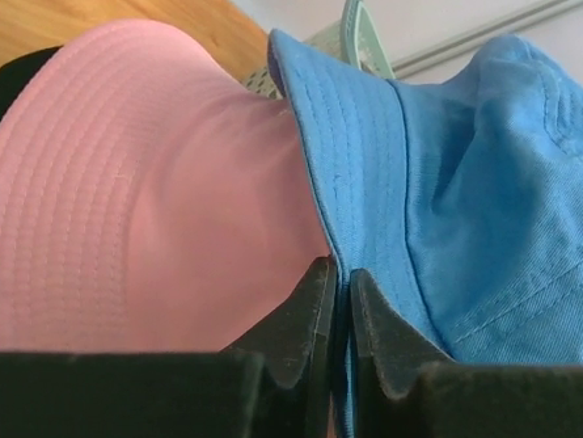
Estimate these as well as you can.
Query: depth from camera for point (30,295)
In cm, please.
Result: About 19.3 centimeters.
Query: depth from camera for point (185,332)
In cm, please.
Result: About 17.9 centimeters.
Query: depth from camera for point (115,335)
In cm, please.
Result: About 19.2 centimeters.
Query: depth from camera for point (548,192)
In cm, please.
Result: About 14.8 centimeters.
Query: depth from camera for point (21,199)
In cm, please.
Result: About 19.9 centimeters.
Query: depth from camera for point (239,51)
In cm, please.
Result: About 67.0 centimeters.
